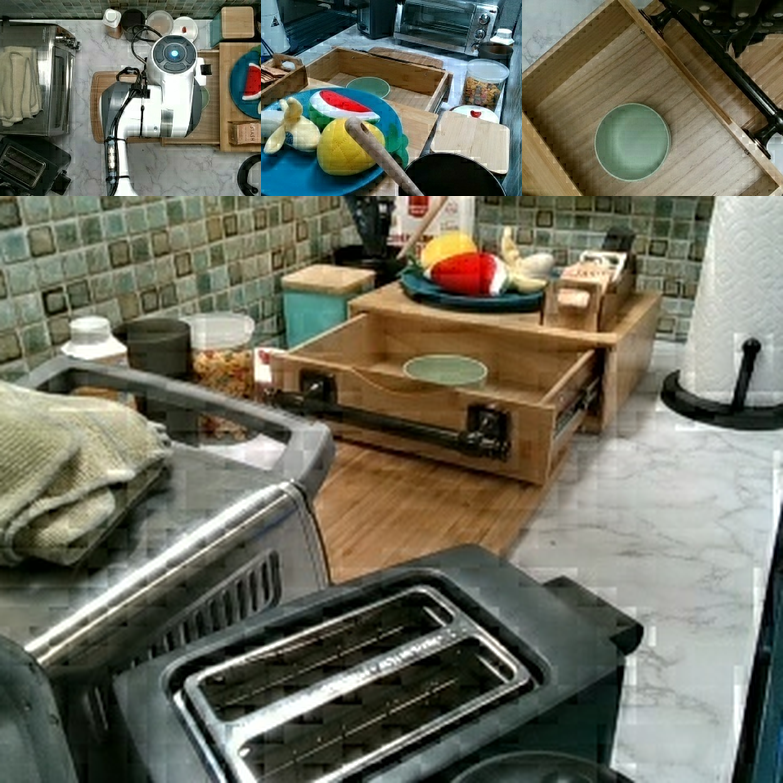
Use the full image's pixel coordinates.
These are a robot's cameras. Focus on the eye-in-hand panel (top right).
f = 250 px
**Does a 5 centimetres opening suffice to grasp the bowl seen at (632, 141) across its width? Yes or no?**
No

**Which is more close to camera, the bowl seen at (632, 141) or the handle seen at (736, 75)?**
The handle

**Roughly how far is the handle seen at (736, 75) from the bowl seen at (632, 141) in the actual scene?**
Around 7.9 inches

